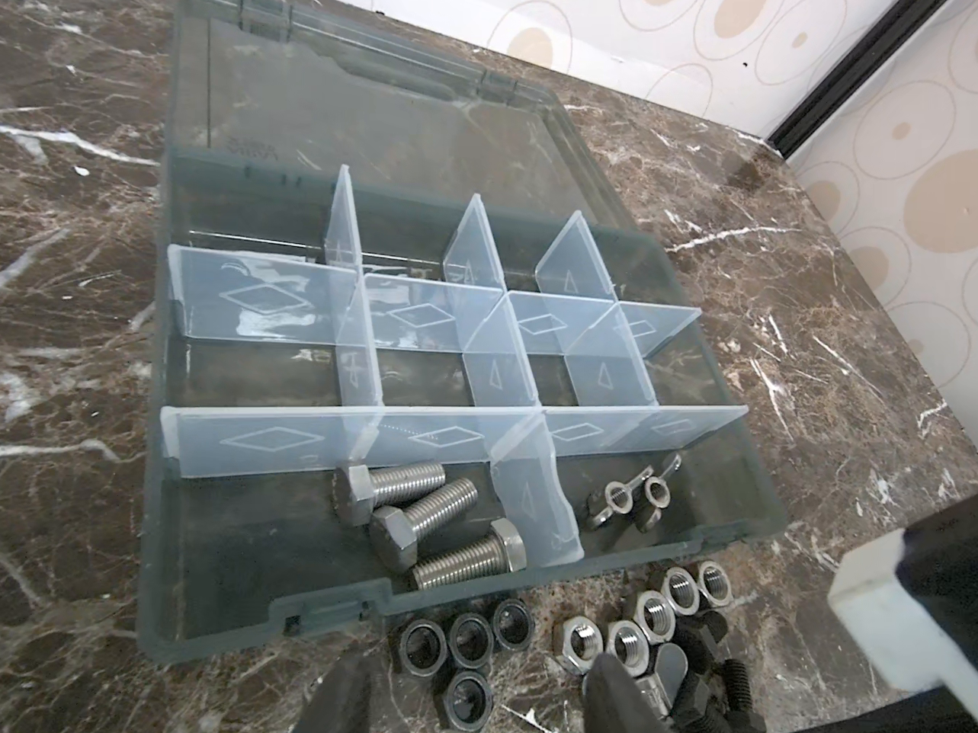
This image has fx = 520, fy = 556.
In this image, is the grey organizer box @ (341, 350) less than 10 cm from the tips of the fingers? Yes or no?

no

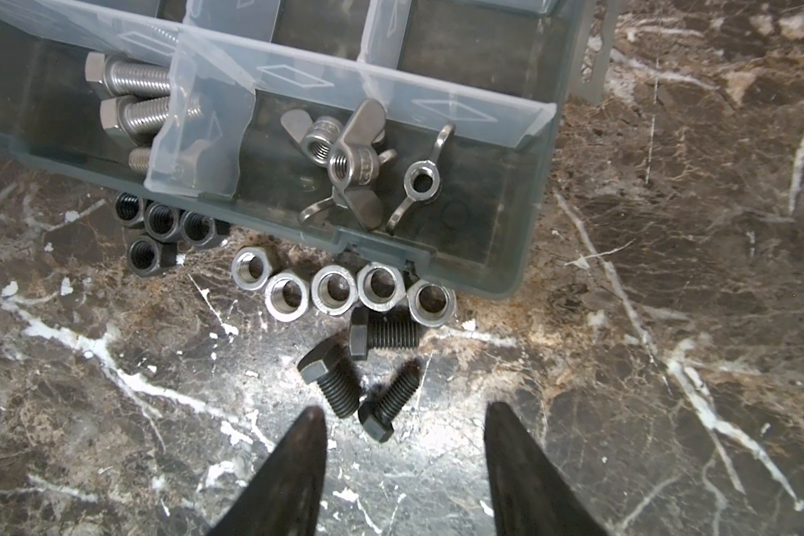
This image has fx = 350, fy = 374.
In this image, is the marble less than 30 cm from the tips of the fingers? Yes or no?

yes

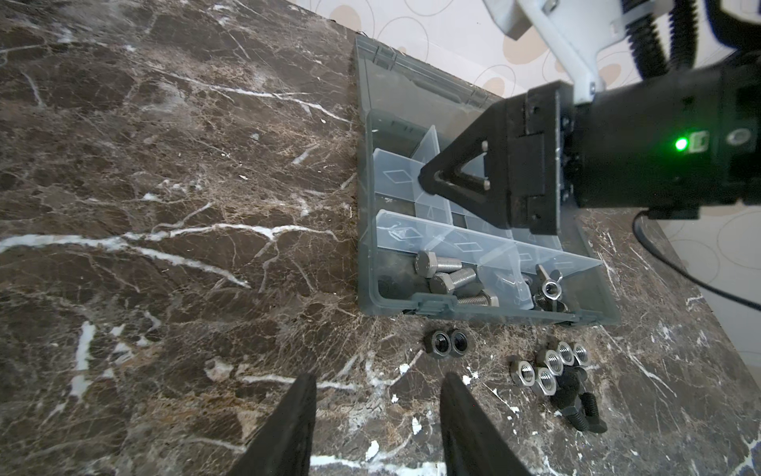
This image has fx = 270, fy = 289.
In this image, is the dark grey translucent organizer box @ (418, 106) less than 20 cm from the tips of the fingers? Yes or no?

no

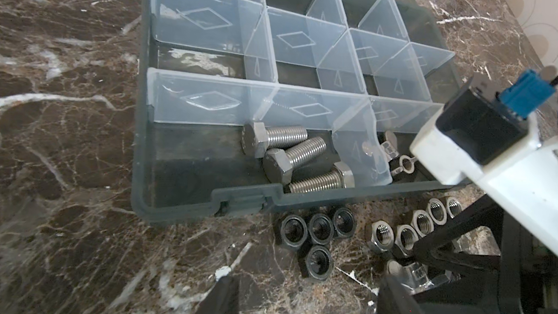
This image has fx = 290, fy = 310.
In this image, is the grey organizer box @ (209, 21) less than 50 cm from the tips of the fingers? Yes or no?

yes

